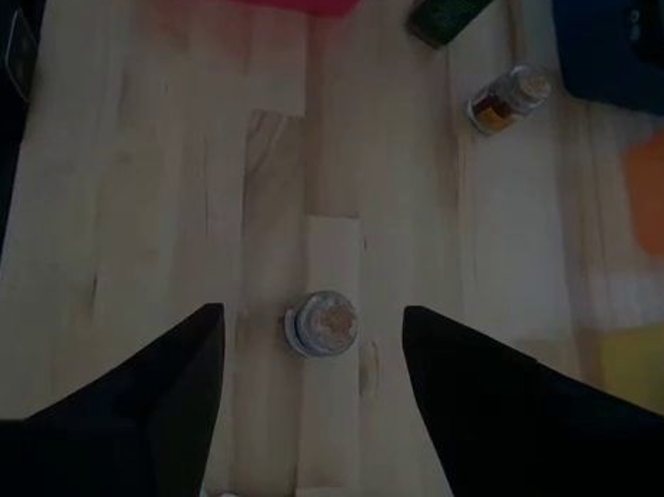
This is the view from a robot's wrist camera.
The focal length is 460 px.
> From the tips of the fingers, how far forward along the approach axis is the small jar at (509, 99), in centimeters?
29.4 centimeters
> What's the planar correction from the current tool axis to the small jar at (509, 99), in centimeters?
right by 17.8 centimeters, then up by 3.4 centimeters
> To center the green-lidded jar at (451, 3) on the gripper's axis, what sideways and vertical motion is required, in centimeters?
right by 13.0 centimeters, then up by 10.6 centimeters
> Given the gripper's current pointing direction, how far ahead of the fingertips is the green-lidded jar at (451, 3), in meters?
0.315 meters
